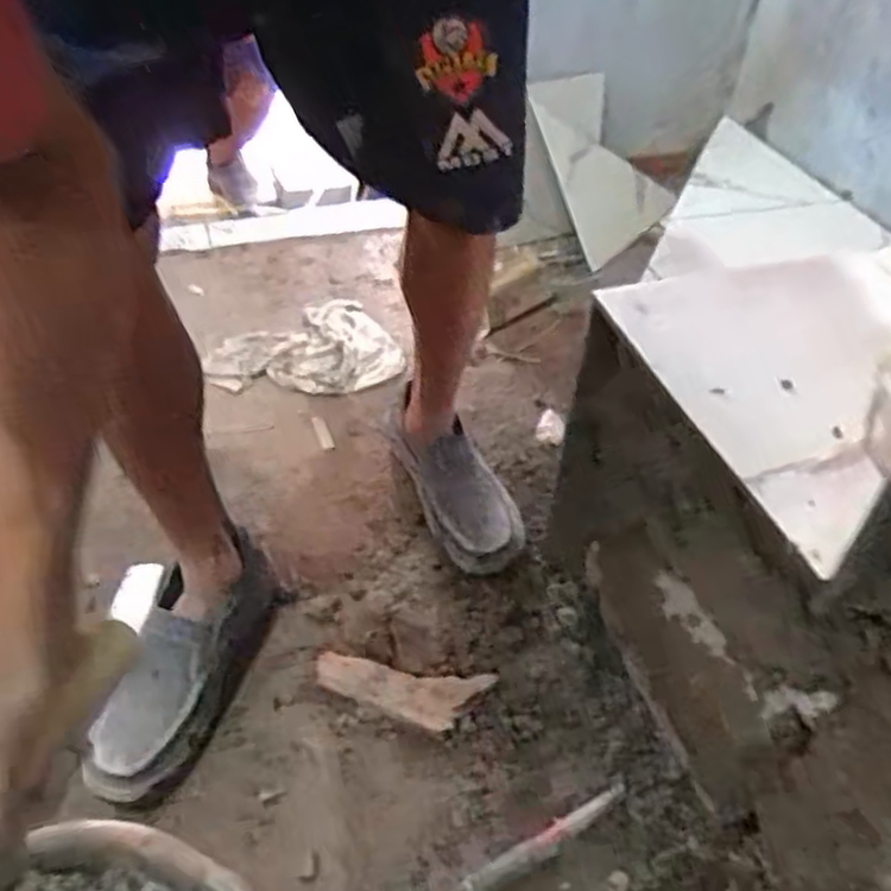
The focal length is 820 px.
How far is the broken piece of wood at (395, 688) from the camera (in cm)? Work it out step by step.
Opposite edges: (316, 662), (494, 686)
Actual size ≈ 17.4 cm
Size in the image = √((494 − 316)² + (686 − 662)²) = 180 px
Depth = focal length × actual size ÷ size in the image = 820 × 17.4 ÷ 180 = 79.3 cm
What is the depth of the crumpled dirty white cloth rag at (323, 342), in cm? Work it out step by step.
Opposite edges: (213, 386), (387, 332)
Actual size ≈ 25.3 cm
Size in the image = √((387 − 213)² + (386 − 332)²) = 182 px
Depth = focal length × actual size ÷ size in the image = 820 × 25.3 ÷ 182 = 114.0 cm
